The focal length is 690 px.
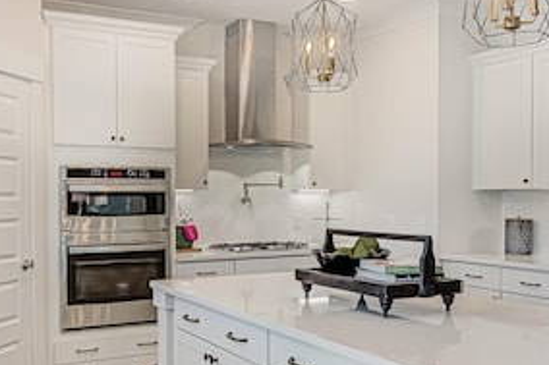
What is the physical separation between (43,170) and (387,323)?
2798 mm

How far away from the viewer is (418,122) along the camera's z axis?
17.1ft

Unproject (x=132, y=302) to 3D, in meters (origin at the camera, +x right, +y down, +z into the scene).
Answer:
(-0.95, 0.80, 4.57)

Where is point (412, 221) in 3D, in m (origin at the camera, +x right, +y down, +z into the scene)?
(1.04, 0.29, 5.24)

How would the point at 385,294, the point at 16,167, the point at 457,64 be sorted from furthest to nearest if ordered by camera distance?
the point at 457,64, the point at 16,167, the point at 385,294

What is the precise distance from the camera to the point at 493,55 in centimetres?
500

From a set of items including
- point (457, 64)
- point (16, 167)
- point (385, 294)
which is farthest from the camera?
point (457, 64)

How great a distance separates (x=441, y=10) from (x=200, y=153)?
2.07 m

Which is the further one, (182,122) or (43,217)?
(182,122)

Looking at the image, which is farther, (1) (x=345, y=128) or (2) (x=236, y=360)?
(1) (x=345, y=128)

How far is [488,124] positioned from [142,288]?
2729 mm

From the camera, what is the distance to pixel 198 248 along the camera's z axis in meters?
5.39

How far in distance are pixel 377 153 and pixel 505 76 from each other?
3.92 ft

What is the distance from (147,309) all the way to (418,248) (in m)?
2.10

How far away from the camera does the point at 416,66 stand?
5245mm

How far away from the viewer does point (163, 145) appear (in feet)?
15.8

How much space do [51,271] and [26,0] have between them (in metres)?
1.68

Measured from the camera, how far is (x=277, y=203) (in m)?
6.02

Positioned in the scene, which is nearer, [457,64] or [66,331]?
[66,331]

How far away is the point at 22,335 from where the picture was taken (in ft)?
13.4

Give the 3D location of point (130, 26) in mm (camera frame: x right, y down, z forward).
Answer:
(-983, -1065, 4667)

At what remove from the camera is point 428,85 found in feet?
16.8

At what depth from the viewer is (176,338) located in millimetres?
3134
